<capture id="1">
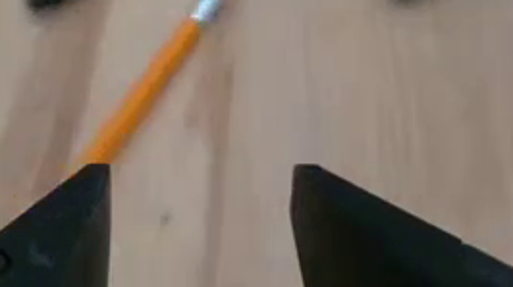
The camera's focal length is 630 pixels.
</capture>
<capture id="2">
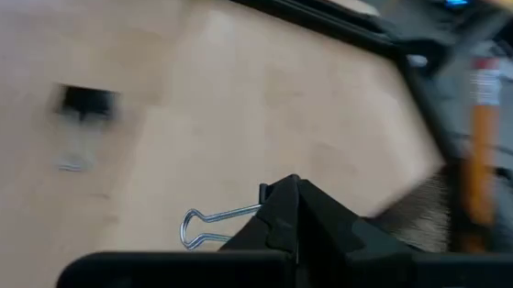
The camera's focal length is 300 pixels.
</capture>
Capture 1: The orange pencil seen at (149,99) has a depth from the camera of 200 mm.
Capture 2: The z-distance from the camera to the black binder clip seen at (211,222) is 184 mm.
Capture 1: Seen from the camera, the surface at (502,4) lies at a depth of 235 mm.
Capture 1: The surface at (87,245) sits 80 mm from the camera.
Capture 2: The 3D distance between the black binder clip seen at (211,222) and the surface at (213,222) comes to 1 mm.
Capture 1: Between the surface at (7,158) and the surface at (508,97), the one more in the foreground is the surface at (7,158).
